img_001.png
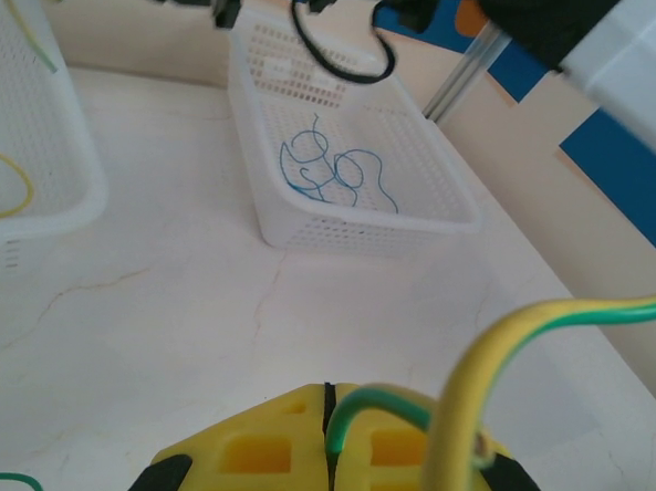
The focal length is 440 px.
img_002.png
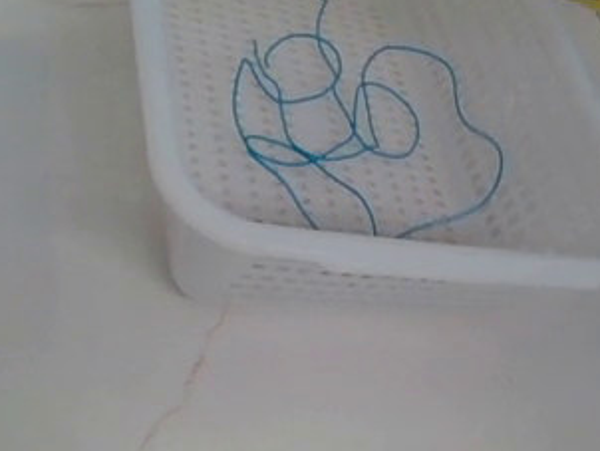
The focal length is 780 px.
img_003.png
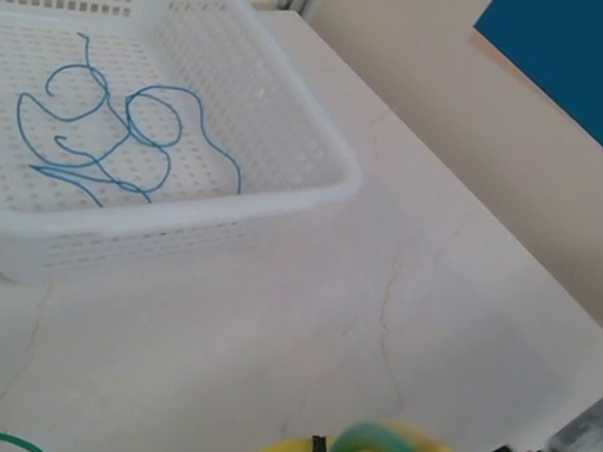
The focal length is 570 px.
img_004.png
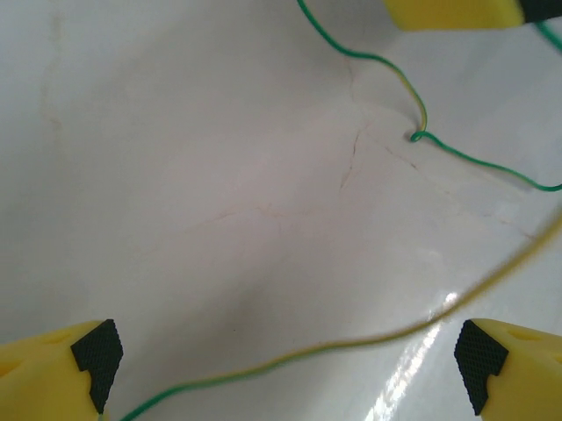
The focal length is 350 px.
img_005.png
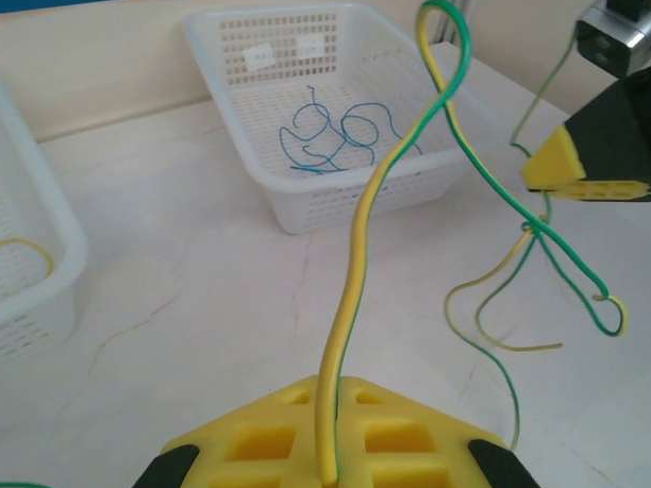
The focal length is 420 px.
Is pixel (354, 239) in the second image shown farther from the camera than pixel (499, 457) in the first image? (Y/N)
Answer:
Y
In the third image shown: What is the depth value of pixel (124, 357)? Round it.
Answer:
35 centimetres
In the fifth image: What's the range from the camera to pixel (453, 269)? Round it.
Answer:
42 centimetres
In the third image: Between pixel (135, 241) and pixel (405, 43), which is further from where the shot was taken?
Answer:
Pixel (405, 43)
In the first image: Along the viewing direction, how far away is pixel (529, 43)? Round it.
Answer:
19 centimetres
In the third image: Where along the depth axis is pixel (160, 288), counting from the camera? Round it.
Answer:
39 centimetres
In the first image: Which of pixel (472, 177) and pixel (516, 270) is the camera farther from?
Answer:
Pixel (472, 177)
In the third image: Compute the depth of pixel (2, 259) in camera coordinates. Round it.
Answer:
32 centimetres
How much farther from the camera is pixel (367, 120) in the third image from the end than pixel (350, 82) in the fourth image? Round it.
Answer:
48 centimetres
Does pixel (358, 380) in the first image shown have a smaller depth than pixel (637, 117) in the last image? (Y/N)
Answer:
N
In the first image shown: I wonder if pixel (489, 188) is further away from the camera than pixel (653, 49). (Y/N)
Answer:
Y
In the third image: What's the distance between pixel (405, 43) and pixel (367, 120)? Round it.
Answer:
14 centimetres
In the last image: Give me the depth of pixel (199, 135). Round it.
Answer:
52 centimetres
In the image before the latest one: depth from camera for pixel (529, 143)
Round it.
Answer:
20 centimetres
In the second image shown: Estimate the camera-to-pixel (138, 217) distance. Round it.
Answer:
39 centimetres
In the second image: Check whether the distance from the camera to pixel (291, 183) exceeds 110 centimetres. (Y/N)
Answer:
N
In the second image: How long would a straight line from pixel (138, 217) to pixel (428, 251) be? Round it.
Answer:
16 centimetres
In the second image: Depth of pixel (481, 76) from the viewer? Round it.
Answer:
50 centimetres
